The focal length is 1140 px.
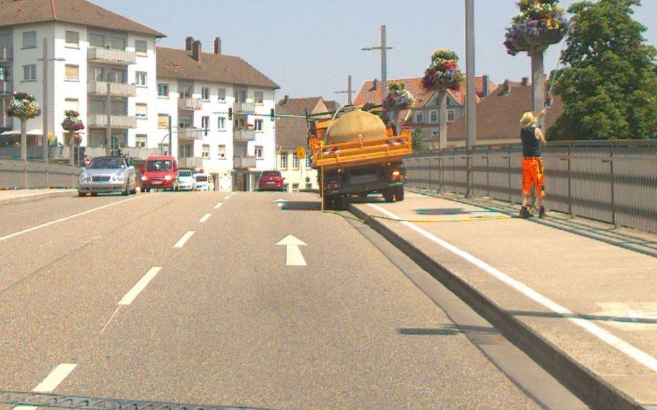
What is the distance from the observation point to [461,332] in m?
9.66

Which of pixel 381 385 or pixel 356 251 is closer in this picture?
pixel 381 385

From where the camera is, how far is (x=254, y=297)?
37.8 feet

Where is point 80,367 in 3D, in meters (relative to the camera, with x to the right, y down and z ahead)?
(-1.70, 1.06, 7.81)

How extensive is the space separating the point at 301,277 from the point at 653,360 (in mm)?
6166

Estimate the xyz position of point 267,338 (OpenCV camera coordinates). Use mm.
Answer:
(-486, 1003, 9139)

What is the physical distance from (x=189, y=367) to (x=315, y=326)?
219 centimetres

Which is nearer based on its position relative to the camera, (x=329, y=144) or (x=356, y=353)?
(x=356, y=353)

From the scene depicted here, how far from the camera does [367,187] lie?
1107 inches

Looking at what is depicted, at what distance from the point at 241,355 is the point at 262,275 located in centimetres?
480

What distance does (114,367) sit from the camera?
786 cm

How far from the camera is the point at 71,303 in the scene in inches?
426

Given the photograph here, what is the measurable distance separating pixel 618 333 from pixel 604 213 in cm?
1012

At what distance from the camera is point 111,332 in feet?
30.2

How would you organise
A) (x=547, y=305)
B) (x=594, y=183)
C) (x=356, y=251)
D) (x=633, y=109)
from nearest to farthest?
(x=547, y=305) → (x=356, y=251) → (x=594, y=183) → (x=633, y=109)

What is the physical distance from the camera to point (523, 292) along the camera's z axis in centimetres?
1099

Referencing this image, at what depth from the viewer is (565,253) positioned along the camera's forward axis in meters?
14.4

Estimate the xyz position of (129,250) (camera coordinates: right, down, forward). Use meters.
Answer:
(-2.85, 0.63, 16.30)

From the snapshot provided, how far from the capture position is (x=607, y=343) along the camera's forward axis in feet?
27.1

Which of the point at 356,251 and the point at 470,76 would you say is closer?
the point at 356,251

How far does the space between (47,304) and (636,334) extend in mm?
5284

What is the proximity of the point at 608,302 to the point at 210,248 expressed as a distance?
7907 mm

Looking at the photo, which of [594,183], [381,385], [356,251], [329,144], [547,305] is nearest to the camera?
[381,385]
